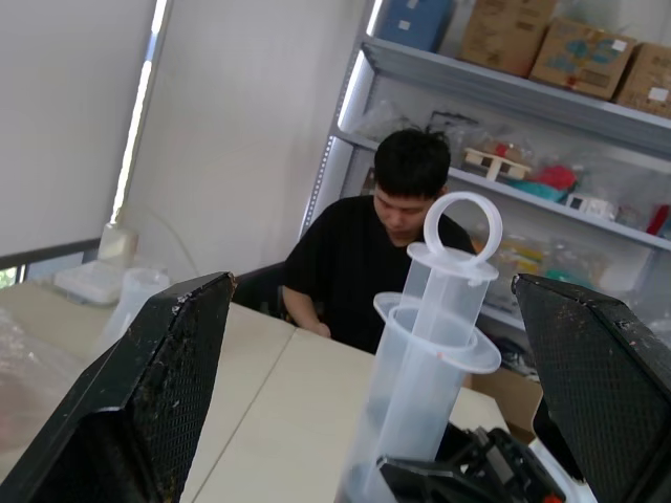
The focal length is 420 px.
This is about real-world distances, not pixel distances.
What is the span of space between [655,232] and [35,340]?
1949 mm

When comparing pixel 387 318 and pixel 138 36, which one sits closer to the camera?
pixel 387 318

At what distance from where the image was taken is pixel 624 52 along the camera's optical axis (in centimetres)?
133.6

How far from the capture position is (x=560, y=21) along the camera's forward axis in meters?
1.369

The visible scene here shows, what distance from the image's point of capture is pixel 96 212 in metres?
1.007

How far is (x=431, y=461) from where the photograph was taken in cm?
18.8

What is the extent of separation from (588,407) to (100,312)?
0.666 meters

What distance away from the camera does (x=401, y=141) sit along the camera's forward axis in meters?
0.905

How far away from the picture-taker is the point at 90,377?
0.198 feet

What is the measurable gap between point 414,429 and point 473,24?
5.292 ft

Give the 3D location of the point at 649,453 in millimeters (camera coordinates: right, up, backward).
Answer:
(48, -31, -62)

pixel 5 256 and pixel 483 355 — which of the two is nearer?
pixel 483 355

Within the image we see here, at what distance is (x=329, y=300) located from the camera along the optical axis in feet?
3.720

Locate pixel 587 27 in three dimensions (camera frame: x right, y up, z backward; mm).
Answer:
(837, 750, -1352)

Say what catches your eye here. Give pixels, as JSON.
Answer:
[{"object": "black shirt", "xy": [367, 263]}, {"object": "ring-shaped plunger handle", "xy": [461, 226]}]

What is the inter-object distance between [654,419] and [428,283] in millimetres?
119

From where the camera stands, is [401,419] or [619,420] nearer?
[619,420]

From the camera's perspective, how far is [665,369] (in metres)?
0.061
